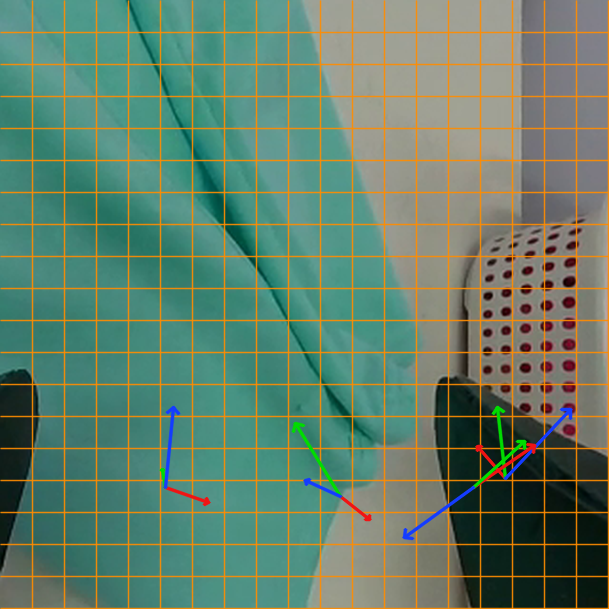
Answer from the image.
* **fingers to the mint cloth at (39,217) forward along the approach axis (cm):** 6.7
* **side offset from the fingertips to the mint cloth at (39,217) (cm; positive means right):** -5.8
